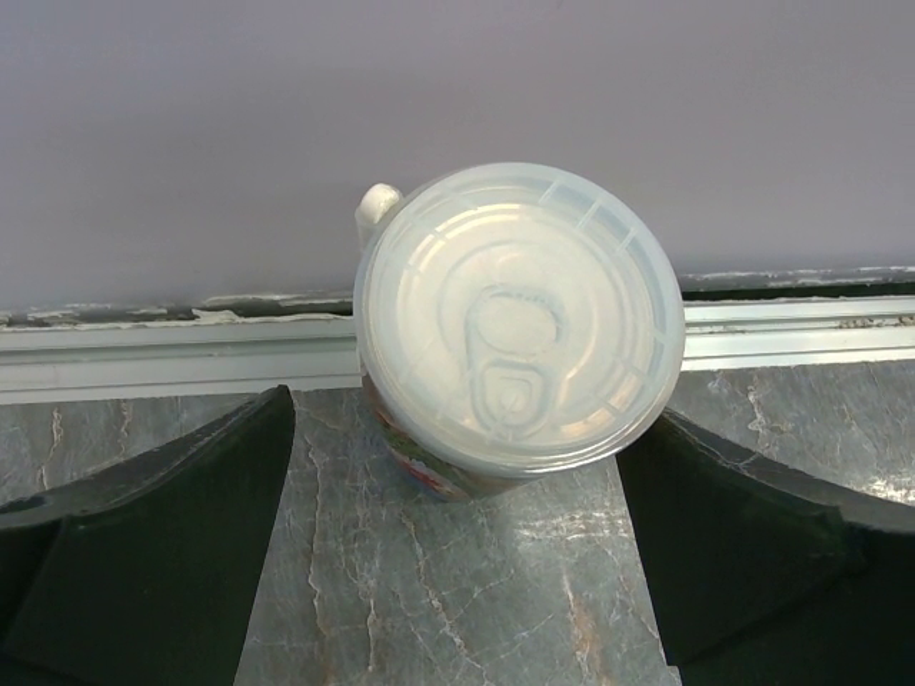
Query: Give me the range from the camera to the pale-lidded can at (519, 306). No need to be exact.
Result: about 11cm
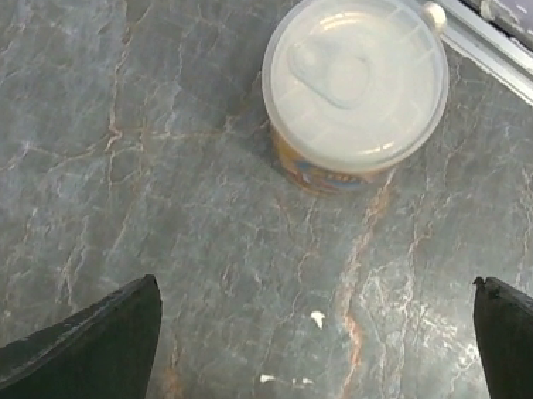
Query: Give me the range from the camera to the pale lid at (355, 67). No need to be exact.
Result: about 19cm
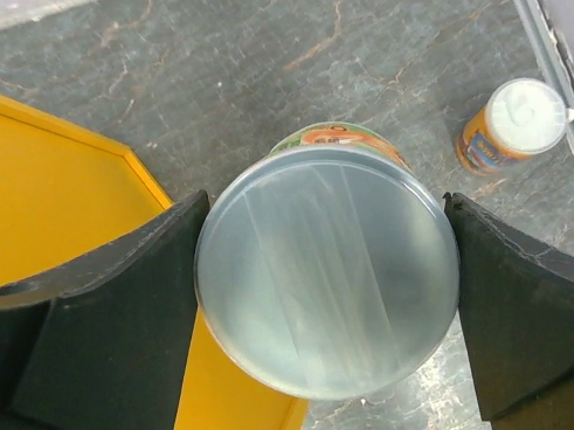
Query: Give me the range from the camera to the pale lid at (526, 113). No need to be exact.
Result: about 38cm
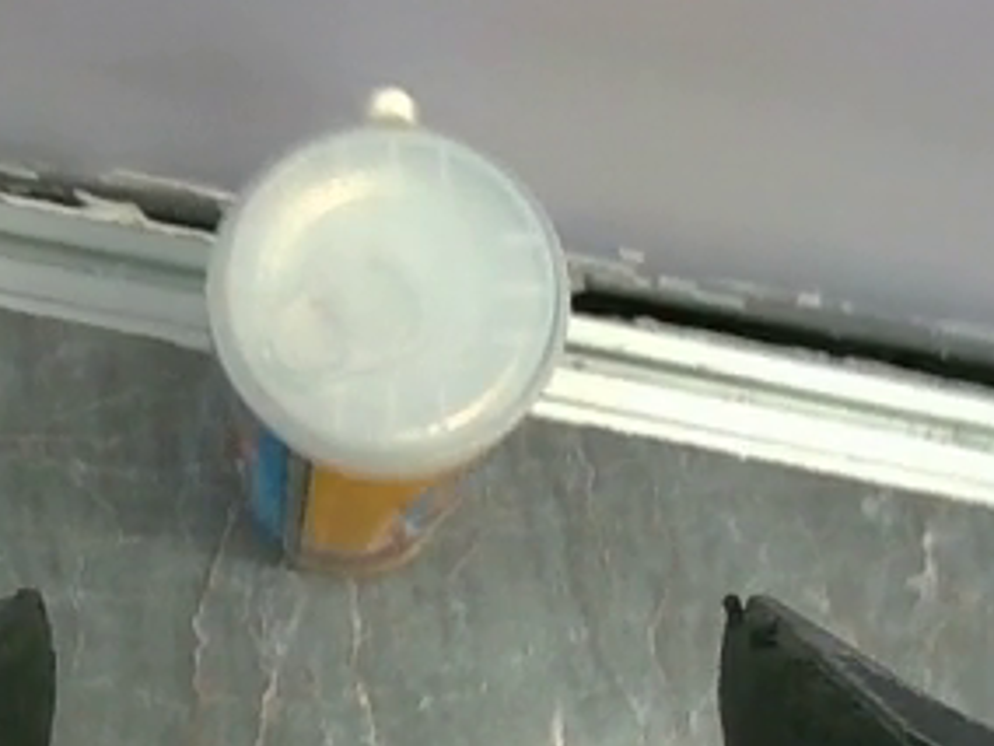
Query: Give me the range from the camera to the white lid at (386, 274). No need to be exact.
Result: about 25cm
